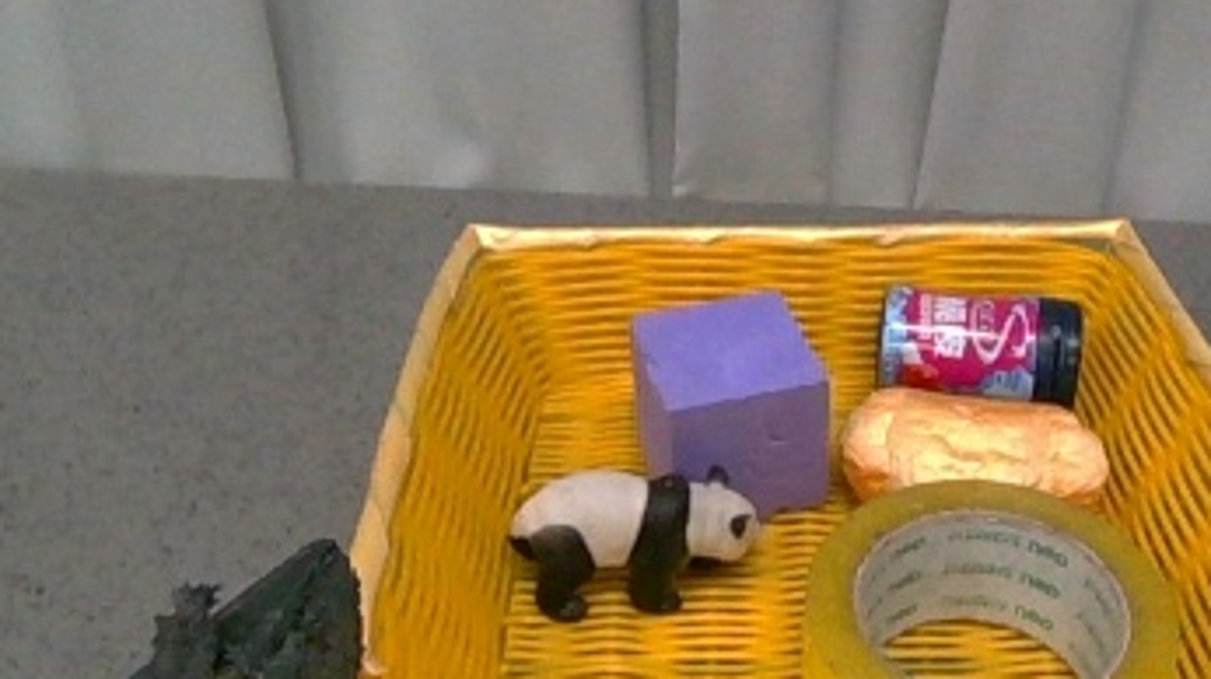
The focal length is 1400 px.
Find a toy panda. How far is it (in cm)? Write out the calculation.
Location: (596, 523)
Edges: (627, 473), (642, 609)
Size in the image = √((642 − 627)² + (609 − 473)²) = 137 px
True size ≈ 4.7 cm
Distance from the camera = focal length × true size ÷ size in the image = 1400 × 4.7 ÷ 137 = 48.0 cm
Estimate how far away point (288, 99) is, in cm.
71.0
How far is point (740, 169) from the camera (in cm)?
71.7
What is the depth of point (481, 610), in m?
0.45
